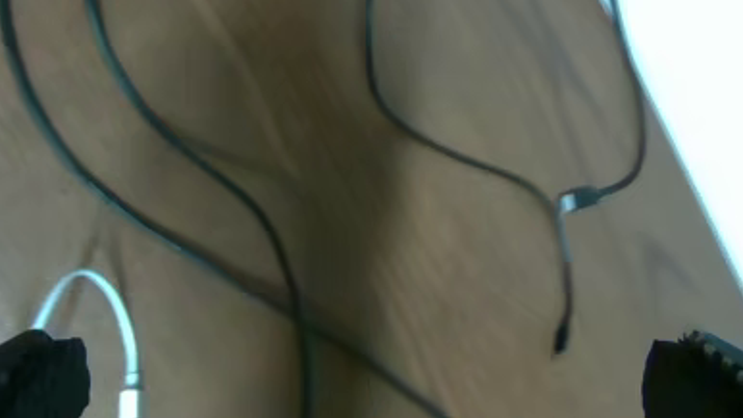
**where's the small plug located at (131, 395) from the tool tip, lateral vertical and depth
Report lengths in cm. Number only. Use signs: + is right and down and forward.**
-12.0, +17.8, +15.5

